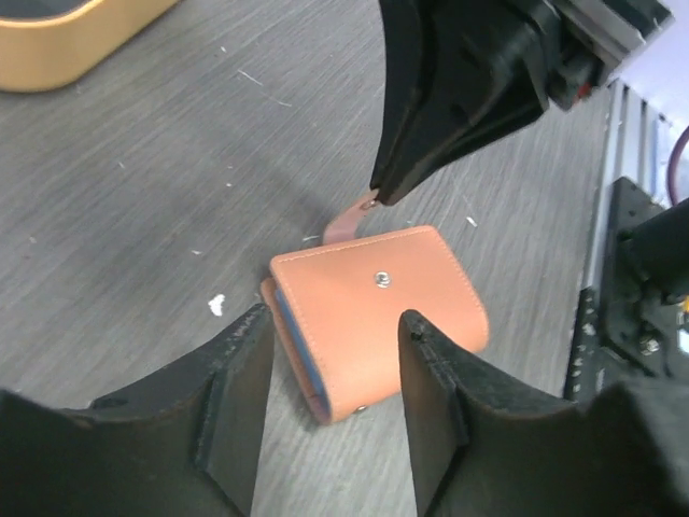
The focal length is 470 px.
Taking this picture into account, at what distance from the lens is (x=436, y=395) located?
0.09m

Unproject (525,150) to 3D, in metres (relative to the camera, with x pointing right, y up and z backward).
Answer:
(0.153, 0.091, -0.393)

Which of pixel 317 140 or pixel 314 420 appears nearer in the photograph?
pixel 314 420

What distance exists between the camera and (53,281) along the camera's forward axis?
0.599 ft

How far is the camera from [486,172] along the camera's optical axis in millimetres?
350

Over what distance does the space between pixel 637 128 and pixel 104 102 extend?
21.33 inches

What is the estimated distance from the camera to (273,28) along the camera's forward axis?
32.0 centimetres

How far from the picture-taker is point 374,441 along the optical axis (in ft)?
0.69

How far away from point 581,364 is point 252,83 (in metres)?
0.27

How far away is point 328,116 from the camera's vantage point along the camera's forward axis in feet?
0.99

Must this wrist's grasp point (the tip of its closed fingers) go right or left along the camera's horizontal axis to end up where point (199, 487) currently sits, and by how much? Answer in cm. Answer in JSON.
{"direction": "left", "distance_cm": 1.9}

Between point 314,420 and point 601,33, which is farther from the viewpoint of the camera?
point 314,420

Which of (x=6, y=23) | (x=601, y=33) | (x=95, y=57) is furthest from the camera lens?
(x=95, y=57)

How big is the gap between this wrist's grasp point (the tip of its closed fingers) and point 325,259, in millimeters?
78

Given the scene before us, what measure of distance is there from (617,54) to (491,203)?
0.23m

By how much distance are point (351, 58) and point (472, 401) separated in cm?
31.9

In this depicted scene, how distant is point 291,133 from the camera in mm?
280

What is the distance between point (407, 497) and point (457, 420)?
15.9 cm

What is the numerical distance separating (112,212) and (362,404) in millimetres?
140

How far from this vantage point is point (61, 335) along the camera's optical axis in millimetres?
175

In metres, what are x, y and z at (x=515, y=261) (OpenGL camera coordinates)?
(0.116, -0.002, -0.317)

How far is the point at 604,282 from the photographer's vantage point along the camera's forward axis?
0.34 meters

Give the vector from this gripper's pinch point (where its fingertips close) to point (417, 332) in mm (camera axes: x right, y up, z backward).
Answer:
(21, 0, 33)

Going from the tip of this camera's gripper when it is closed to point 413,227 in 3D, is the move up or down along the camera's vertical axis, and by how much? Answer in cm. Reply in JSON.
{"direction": "up", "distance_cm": 3.6}

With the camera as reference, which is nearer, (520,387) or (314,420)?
(520,387)

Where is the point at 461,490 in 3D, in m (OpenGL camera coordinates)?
(0.017, -0.035, -0.069)

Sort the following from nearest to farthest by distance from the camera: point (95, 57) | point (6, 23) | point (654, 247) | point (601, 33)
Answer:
point (601, 33)
point (6, 23)
point (95, 57)
point (654, 247)
